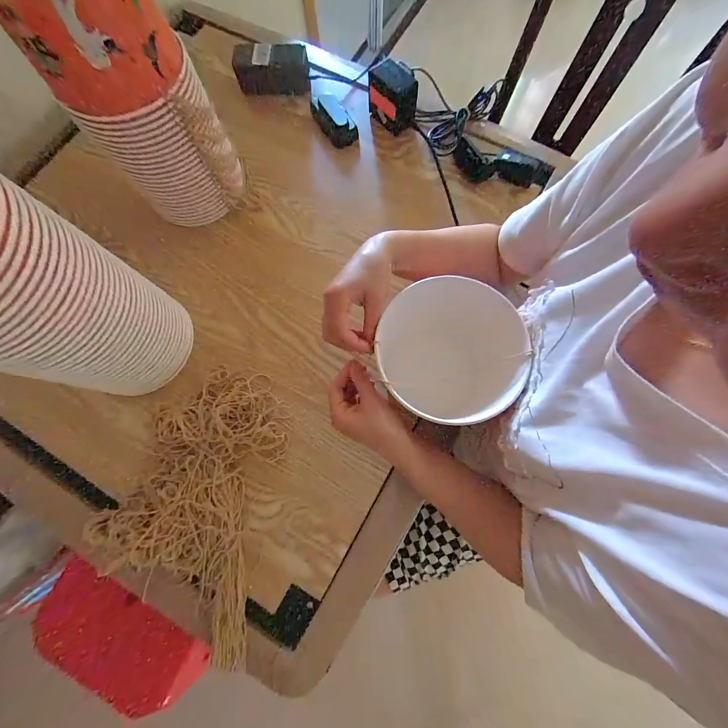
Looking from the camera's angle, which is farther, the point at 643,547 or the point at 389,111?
the point at 389,111

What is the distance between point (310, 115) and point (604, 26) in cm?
73.6

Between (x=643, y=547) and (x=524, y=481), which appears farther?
(x=524, y=481)

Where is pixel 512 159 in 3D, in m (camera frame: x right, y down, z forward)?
(0.249, -0.343, 0.521)

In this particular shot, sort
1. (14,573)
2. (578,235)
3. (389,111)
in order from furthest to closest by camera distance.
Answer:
1. (14,573)
2. (389,111)
3. (578,235)

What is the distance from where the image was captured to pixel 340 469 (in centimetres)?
43.5

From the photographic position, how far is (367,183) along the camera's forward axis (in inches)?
22.04

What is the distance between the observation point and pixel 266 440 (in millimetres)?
432

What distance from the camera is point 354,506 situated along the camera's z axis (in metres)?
0.423

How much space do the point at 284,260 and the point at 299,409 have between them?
0.246m

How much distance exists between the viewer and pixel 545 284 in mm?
336

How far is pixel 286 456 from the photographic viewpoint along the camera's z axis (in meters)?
0.434

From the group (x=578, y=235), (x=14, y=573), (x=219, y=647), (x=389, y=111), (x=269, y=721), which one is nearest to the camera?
(x=578, y=235)

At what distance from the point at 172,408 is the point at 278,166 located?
1.473 feet

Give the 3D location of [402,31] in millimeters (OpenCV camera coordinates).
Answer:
(203, -1745, 1634)

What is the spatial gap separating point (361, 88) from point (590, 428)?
27.73 inches

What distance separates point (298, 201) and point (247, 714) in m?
0.802

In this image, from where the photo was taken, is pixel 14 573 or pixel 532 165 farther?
pixel 14 573

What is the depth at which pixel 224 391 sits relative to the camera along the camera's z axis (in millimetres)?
445

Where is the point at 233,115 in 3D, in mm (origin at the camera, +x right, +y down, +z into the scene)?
(-232, -442, 554)

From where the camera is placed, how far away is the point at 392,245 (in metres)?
0.355

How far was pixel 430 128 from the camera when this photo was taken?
560 mm

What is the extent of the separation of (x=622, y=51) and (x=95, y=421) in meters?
1.342
